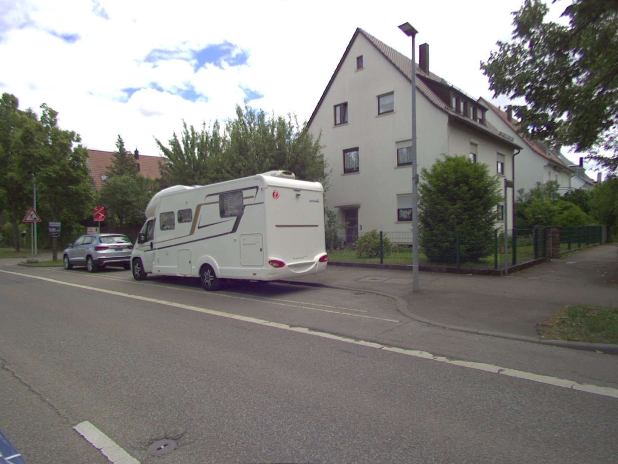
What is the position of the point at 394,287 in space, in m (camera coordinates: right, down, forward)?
(2.13, 1.35, 9.79)

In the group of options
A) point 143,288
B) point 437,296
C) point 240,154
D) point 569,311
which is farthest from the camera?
point 240,154

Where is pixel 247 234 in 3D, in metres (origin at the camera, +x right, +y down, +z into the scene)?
(-1.46, 0.07, 9.07)

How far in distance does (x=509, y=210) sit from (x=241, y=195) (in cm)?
718

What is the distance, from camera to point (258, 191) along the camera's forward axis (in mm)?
8833

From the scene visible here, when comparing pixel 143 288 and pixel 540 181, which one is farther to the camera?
pixel 540 181

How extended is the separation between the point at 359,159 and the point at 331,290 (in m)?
13.2

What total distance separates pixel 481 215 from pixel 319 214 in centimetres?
526

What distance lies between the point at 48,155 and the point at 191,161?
7272 millimetres

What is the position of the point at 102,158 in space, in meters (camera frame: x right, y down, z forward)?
(-27.51, -9.47, 49.74)

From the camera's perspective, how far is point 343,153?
22673mm

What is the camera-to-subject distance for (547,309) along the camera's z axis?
22.7ft

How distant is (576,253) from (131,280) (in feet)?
61.1

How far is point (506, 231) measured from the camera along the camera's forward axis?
10.8 m

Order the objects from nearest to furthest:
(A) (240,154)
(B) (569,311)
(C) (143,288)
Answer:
(B) (569,311), (C) (143,288), (A) (240,154)

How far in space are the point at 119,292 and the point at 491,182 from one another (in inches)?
442

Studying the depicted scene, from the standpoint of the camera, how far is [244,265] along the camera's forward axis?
361 inches

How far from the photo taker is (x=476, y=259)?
41.9 feet

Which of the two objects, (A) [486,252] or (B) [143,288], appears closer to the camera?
(B) [143,288]

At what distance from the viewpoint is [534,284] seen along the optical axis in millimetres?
9404

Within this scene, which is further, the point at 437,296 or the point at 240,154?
the point at 240,154

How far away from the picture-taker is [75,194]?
19863mm

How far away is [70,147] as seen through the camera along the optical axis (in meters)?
19.7
